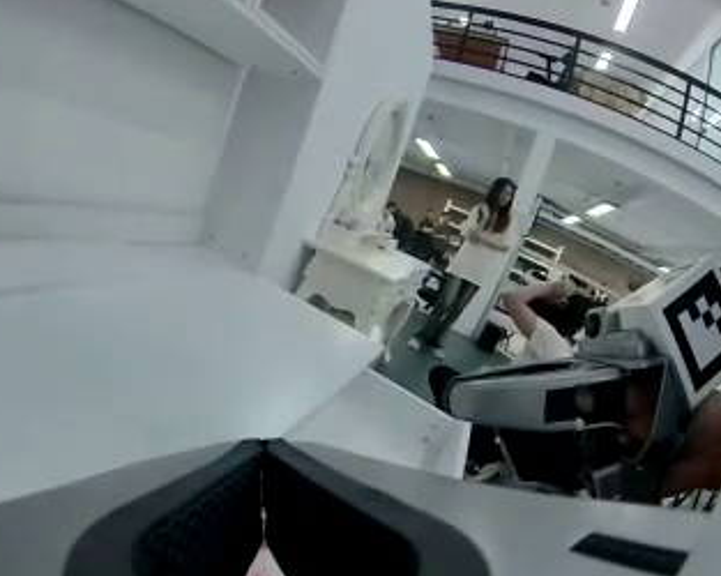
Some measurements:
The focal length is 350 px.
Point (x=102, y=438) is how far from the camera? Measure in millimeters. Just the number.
246
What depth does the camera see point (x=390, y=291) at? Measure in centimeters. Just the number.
160.5
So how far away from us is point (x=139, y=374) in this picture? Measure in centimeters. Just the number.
34.6
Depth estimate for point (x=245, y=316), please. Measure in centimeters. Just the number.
61.7
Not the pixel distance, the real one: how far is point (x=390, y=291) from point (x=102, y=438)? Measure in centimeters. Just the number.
141.2
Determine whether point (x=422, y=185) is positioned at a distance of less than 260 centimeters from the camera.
no
